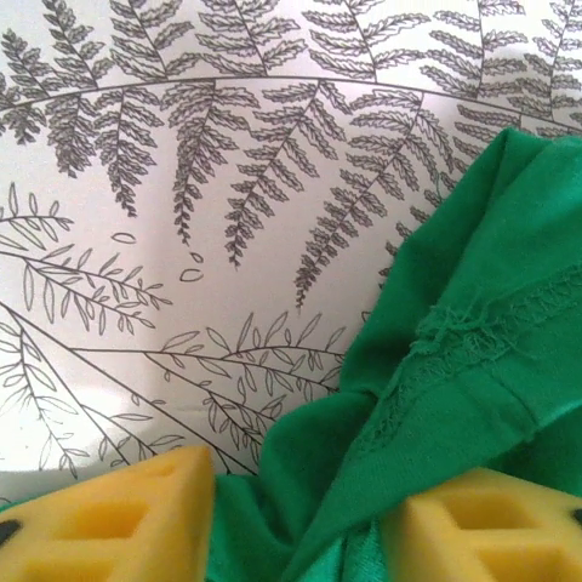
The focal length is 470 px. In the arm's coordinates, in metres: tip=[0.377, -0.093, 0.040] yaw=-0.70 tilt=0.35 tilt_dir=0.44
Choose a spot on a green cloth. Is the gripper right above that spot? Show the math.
Green cloth: at (508, 352)
Where the gripper would land: (294, 464)
Gap right in the picture ≈ 0.031 m
Gap up in the picture ≈ 0.026 m
Picture right, in the arm's axes = (cos(yaw), sin(yaw)) = (cos(-0.70), sin(-0.70)) = (0.765, -0.644)
Picture up, in the arm's axes = (-sin(yaw), cos(yaw)) = (0.644, 0.765)
Move = gap right · picture right + gap up · picture up = 0.031 · (0.765, -0.644) + 0.026 · (0.644, 0.765) = (0.040, 0.000) m
Target = tip + move = (0.377, -0.093) + (0.040, 0.000) = (0.417, -0.093) m
Distance to move = √(0.040² + 0.000²) = 0.040 m
Lined up (within 0.02 m)? 0.040 ≥ 0.02, so no
